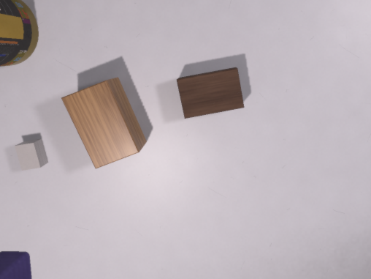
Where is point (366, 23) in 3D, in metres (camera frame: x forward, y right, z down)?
(0.379, 0.183, -0.117)

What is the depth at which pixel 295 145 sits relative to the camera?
41.0cm

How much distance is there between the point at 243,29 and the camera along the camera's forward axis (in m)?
0.389

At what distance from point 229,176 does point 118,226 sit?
13.5cm

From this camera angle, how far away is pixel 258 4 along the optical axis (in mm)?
383

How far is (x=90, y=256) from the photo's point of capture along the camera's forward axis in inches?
17.79

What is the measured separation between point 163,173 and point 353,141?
0.209m

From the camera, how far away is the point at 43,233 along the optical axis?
449mm

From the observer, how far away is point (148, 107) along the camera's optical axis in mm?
412

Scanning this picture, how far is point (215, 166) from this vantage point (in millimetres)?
421

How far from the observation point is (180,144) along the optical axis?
418mm

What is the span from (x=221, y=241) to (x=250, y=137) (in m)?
0.123

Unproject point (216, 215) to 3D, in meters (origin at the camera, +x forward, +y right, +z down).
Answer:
(0.432, 0.035, 0.085)
